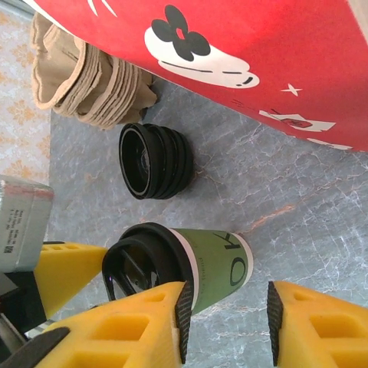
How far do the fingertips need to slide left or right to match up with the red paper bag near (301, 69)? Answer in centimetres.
2.2 cm to the right
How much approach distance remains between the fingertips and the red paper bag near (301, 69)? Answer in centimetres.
approximately 2.7 cm
